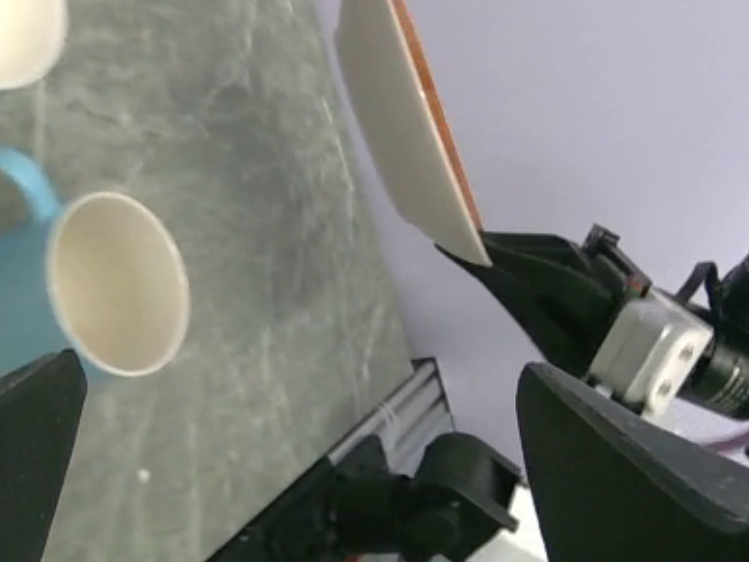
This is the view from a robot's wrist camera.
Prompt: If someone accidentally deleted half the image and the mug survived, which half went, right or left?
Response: right

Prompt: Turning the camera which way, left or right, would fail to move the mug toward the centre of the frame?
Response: right

